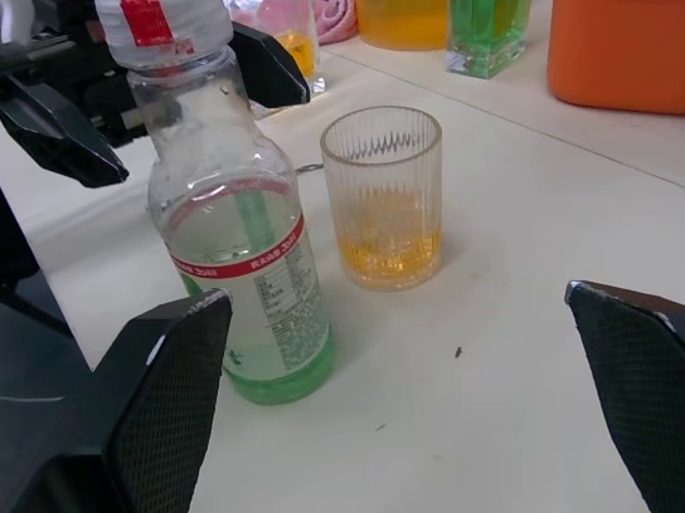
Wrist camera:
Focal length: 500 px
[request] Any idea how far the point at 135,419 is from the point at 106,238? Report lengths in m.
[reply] Estimated: 0.360 meters.
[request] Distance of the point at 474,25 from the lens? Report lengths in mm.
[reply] About 500 millimeters.
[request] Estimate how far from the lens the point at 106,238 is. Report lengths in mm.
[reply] I'd estimate 384 millimeters.
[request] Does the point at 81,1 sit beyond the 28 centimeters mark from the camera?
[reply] No
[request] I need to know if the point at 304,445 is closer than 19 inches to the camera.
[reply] Yes
